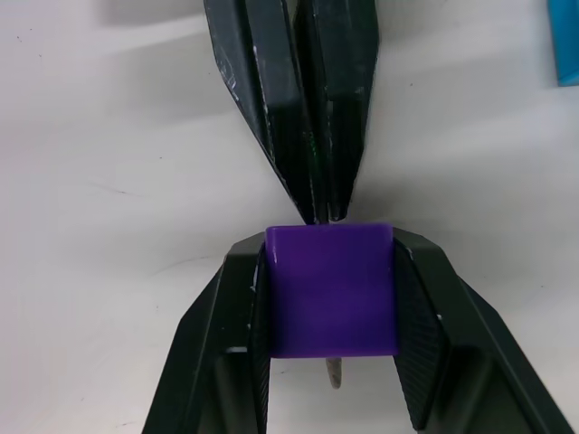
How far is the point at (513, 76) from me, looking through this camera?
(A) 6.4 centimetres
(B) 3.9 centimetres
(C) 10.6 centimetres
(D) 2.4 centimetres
(C)
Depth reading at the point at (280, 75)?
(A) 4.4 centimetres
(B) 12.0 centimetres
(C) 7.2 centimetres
(C)
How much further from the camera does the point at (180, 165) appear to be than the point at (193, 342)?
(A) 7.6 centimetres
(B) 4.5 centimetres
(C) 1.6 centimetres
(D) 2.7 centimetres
(B)
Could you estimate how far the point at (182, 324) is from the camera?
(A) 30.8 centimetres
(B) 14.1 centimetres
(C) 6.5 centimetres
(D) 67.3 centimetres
(C)
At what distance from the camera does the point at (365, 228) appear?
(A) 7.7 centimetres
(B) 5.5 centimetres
(A)
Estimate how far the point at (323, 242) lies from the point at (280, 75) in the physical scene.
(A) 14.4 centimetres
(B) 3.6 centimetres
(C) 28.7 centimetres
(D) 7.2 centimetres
(B)
